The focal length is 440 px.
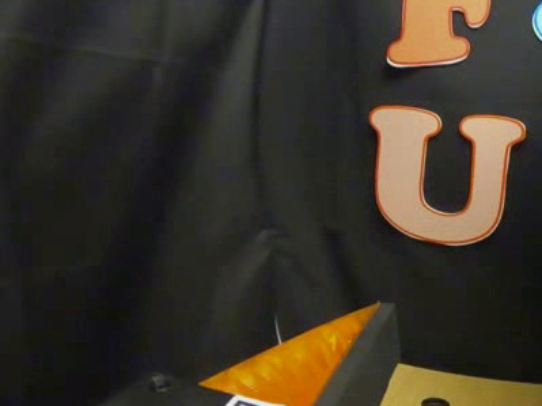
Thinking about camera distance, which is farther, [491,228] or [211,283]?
[211,283]

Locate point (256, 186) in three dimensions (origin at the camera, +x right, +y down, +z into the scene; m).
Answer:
(-0.036, -0.042, 1.063)

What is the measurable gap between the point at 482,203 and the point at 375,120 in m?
0.303

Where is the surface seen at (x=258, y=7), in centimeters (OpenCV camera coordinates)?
(-6.9, -53.3, 101.2)

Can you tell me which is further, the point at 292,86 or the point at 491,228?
the point at 292,86

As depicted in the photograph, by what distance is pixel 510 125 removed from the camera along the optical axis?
719 mm

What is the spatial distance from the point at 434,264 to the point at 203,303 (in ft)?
1.769

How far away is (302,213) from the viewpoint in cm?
102.4

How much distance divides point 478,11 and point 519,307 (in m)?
0.727

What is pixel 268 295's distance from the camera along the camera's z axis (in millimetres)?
1081

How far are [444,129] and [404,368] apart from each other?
656 mm

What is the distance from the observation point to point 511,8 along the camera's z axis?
0.685m

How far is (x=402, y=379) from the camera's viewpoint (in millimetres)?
924

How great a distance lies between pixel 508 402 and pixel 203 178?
84.4cm

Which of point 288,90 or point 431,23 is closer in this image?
point 431,23

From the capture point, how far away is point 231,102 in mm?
998

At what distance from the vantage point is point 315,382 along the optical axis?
0.117 m

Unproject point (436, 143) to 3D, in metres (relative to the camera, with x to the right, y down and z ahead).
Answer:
(0.334, -0.136, 0.822)

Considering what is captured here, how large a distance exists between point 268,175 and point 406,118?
1.216ft

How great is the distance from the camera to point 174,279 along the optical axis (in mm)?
954

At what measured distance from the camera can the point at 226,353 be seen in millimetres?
1020
